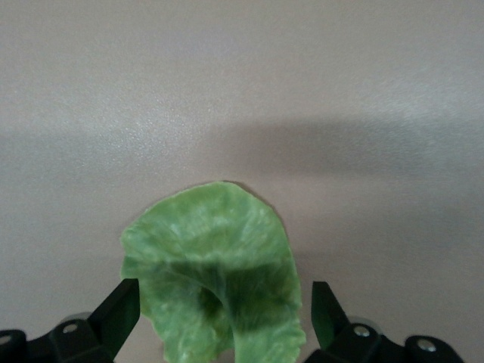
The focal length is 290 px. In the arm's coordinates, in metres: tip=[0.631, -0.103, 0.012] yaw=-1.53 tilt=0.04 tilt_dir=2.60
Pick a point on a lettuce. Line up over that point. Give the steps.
Lettuce: at (209, 253)
Where the gripper would land: (225, 295)
Error right in the image ~ -0.009 m
Error up in the image ~ 0.022 m
Image right, in the arm's axes = (cos(yaw), sin(yaw)) = (cos(-1.53), sin(-1.53)) = (0.041, -0.999)
Image up, in the arm's axes = (-sin(yaw), cos(yaw)) = (0.999, 0.041)
Move = error right * image right + error up * image up = -0.009 * (0.041, -0.999) + 0.022 * (0.999, 0.041) = (0.022, 0.010) m
Goal = tip + move = (0.631, -0.103) + (0.022, 0.010) = (0.653, -0.093) m
Length of the move = sqrt(0.022**2 + 0.010**2) = 0.024 m
Lined up before moving (within 0.02 m)? 0.024 >= 0.02, so no
